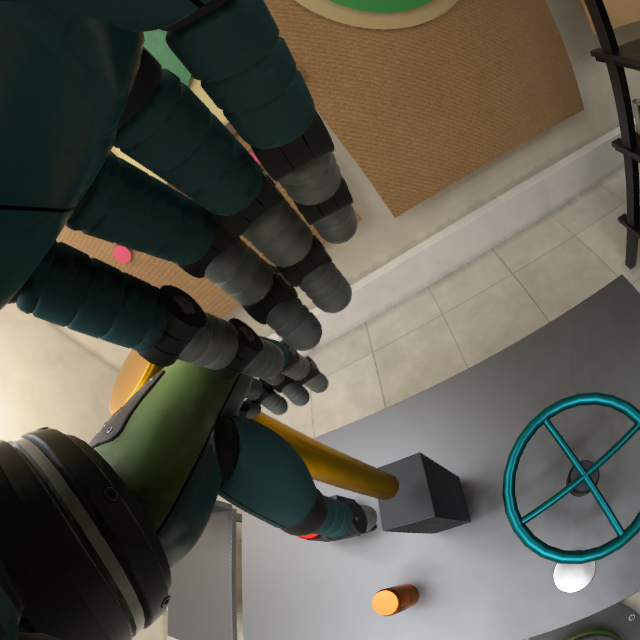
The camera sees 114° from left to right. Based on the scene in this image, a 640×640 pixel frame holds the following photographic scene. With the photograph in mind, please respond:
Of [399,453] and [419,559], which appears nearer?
[419,559]

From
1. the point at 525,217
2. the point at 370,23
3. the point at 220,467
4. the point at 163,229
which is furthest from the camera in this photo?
the point at 525,217

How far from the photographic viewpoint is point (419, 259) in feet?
6.174

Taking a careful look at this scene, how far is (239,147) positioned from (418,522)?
0.453 metres

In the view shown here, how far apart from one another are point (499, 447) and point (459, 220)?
62.44 inches

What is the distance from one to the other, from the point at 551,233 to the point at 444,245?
0.724 m

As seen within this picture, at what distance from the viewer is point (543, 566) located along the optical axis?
340 millimetres

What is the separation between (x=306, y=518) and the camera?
0.338ft

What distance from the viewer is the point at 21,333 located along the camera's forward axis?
1821 millimetres

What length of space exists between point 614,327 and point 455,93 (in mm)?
1269

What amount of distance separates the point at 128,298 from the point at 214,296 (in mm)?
1925

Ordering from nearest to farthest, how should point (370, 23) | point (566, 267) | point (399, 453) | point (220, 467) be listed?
point (220, 467) → point (399, 453) → point (370, 23) → point (566, 267)

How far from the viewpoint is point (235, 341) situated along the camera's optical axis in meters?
0.091

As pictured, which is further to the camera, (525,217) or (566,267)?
(525,217)

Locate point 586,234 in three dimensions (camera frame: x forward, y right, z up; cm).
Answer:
(140.4, 158.8, 50.9)

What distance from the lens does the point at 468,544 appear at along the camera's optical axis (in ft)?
1.490

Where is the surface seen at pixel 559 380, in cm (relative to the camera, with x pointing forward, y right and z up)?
(52.1, 48.8, -12.3)

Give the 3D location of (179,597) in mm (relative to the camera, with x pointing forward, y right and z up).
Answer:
(1183, -776, -1534)

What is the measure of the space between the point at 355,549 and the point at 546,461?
438 millimetres

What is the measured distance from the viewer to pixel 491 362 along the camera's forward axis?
0.651 metres

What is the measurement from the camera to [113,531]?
0.044 m

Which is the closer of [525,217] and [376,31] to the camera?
[376,31]

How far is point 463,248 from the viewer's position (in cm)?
183.9
